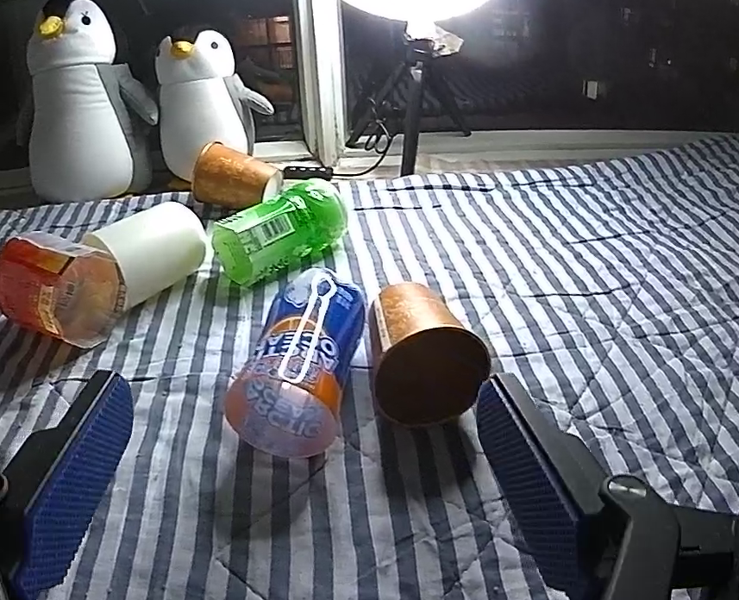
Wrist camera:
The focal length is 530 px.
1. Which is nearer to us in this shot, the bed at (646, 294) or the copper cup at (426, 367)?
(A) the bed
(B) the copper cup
B
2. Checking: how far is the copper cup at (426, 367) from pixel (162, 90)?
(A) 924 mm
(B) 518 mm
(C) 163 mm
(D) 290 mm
B
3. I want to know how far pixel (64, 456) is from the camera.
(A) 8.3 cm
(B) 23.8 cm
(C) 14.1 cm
A
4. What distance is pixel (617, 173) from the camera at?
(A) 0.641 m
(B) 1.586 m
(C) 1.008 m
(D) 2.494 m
A
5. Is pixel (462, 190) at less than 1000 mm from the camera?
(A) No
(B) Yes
B
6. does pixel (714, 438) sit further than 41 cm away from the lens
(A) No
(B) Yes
A
